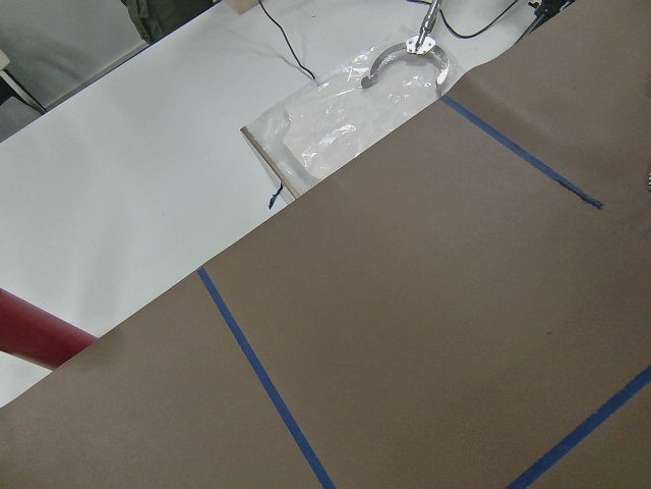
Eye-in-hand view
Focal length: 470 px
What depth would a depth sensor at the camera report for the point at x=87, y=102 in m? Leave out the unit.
1.025

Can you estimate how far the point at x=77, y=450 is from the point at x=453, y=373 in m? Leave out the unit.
0.420

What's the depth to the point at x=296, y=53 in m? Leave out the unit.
0.937

